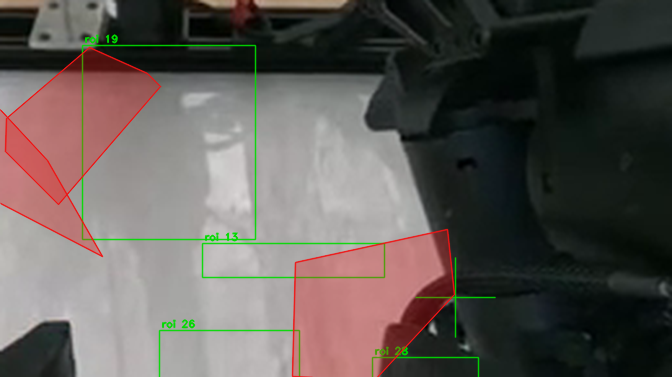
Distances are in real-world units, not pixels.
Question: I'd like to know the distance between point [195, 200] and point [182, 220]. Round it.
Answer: around 0.02 meters

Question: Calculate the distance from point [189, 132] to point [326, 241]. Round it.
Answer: around 0.13 meters

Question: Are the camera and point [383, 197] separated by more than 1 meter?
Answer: nope

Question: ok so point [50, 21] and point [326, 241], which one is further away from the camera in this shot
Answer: point [50, 21]

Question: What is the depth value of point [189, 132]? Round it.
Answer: around 0.54 meters

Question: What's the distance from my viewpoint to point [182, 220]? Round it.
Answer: around 0.47 meters

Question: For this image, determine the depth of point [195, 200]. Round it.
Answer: around 0.49 meters

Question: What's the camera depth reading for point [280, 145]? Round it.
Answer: around 0.54 meters

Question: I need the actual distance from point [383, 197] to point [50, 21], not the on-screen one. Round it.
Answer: around 0.29 meters

